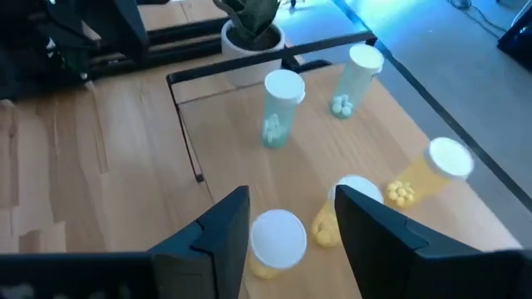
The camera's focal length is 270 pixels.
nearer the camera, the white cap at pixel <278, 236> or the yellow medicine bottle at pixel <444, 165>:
the white cap
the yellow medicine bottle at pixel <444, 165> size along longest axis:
6.4 centimetres
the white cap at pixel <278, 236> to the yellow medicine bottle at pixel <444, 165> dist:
10.6 centimetres
